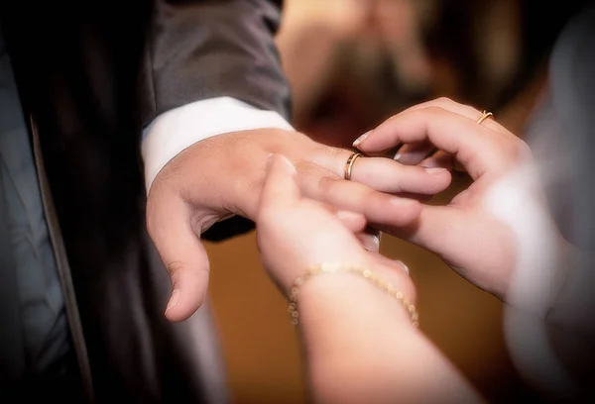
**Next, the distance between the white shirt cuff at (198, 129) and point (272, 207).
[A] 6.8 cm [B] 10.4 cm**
B

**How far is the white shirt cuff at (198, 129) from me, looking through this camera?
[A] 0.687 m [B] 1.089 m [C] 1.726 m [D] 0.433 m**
D

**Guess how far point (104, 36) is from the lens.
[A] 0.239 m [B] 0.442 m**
B

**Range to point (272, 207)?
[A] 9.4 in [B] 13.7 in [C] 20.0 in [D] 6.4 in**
B

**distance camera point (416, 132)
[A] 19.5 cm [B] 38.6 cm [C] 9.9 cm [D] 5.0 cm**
B

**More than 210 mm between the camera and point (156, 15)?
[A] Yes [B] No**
A

